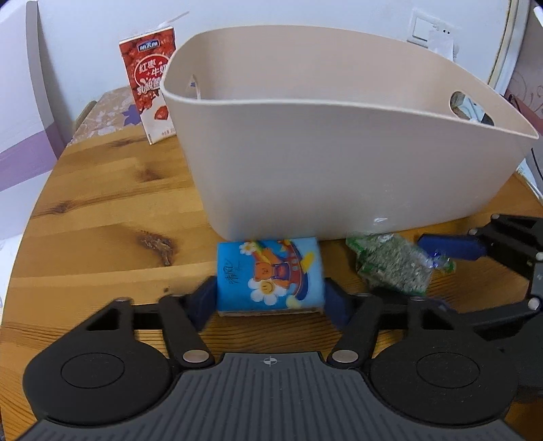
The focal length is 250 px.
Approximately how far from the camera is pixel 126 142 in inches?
10.69

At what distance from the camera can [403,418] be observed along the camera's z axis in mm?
35

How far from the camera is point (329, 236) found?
17.1cm

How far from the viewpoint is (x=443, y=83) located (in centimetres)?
22.7

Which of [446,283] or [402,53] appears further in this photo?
[402,53]

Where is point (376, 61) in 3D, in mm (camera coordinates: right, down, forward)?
(128, -192, 240)

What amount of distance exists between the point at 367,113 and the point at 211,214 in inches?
4.16

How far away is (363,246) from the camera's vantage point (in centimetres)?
16.2

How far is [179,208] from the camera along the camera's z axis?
0.206 metres

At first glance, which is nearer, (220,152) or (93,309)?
(220,152)

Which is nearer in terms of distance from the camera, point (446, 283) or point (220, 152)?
point (220, 152)

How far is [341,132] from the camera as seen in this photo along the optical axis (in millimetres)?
92

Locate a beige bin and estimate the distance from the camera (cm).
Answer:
(339, 163), 10.7 cm

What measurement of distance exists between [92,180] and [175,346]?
0.833ft

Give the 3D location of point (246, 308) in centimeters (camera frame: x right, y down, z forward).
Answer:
(-1.4, 5.1, 14.1)

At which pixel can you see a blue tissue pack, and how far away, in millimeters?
(269, 276), 150 millimeters

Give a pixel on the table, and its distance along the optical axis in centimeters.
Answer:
(101,217), 20.0 centimeters

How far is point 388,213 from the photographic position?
0.151 m

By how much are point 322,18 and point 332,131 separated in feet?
1.538

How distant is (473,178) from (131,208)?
27.3cm
